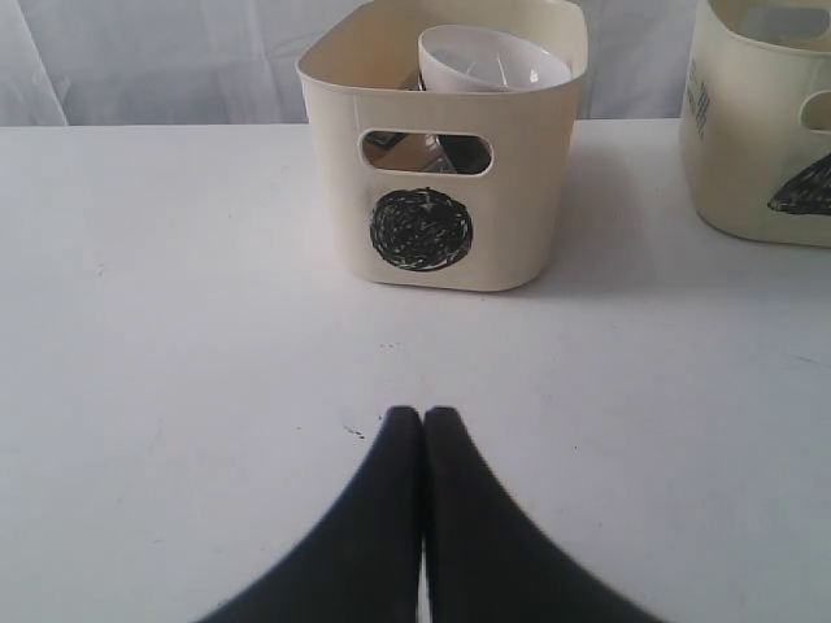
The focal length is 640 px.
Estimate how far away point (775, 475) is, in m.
0.310
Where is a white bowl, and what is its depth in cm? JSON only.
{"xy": [462, 59], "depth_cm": 48.0}
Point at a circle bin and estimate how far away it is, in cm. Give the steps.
Pixel: (477, 232)
Edge pixels: (314, 145), (568, 145)
Span in the image = 568 - 314 = 254 px
True span ~ 15.4 cm
Distance = focal length * true span / span in the image = 640 * 15.4 / 254 = 38.8 cm
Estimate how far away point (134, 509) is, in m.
0.300
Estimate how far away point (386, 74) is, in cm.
54.7
